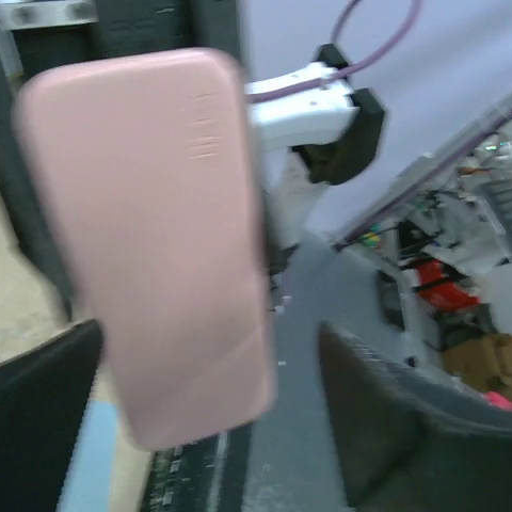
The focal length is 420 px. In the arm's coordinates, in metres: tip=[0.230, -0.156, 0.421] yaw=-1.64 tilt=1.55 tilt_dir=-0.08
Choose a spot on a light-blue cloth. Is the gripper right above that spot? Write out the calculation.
Light-blue cloth: at (89, 479)
Going straight down, the gripper lands at: (182, 354)
Error right in the image ≈ 0.072 m (measured parallel to the ground, though from here the point appears left of the landing spot)
Error up in the image ≈ 0.041 m (measured parallel to the ground, though from here the point appears below the landing spot)
Image right, in the arm's axes = (cos(yaw), sin(yaw)) = (cos(-1.64), sin(-1.64)) = (-0.069, -0.998)
Image up, in the arm's axes = (-sin(yaw), cos(yaw)) = (0.998, -0.069)
Move = error right × image right + error up × image up = 0.072 × (-0.069, -0.998) + 0.041 × (0.998, -0.069) = (0.036, -0.075) m
New position = tip + move = (0.230, -0.156) + (0.036, -0.075) = (0.266, -0.231) m
Distance to move = √(0.036² + (-0.075)²) = 0.083 m
Lined up (within 0.02 m)? 0.083 ≥ 0.02, so no
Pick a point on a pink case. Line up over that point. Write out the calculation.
Pink case: at (136, 141)
Going straight down, the gripper lands at: (182, 354)
Error right in the image ≈ -0.048 m
Error up in the image ≈ 0.032 m
Image right, in the arm's axes = (cos(yaw), sin(yaw)) = (cos(-1.64), sin(-1.64)) = (-0.069, -0.998)
Image up, in the arm's axes = (-sin(yaw), cos(yaw)) = (0.998, -0.069)
Move = error right × image right + error up × image up = -0.048 × (-0.069, -0.998) + 0.032 × (0.998, -0.069) = (0.035, 0.046) m
New position = tip + move = (0.230, -0.156) + (0.035, 0.046) = (0.265, -0.110) m
Distance to move = √(0.035² + 0.046²) = 0.058 m
Lined up to begin with (within 0.02 m)? 0.058 ≥ 0.02, so no
